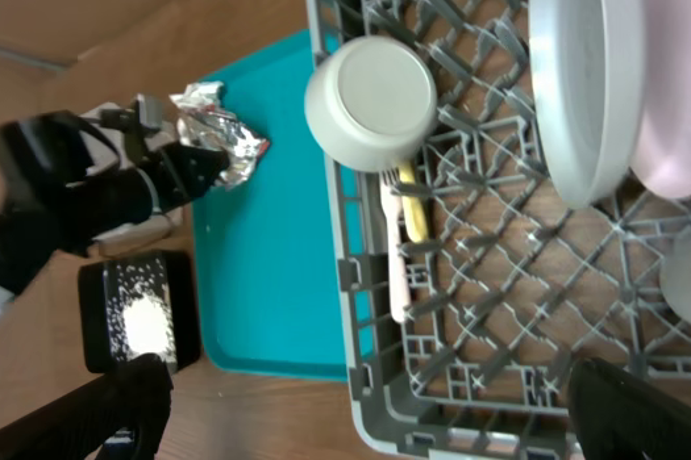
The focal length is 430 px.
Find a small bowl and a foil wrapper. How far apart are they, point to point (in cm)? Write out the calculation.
Small bowl: at (370, 93), depth ≈ 34.8 cm
Foil wrapper: at (209, 126), depth ≈ 55.3 cm
Gap in the image plane ≈ 20.8 cm
Depth gap = 55.3 − 34.8 = 20.5 cm
Straight-line distance = √(gap in the image plane² + depth gap²) = √(20.8² + 20.5²) = 29.2 cm
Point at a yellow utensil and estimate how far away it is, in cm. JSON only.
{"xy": [415, 214], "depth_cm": 40.6}
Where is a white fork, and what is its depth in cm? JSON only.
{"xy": [400, 293], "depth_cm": 41.9}
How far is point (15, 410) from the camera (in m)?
0.853
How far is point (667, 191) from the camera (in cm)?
25.0
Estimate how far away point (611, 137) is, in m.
0.197
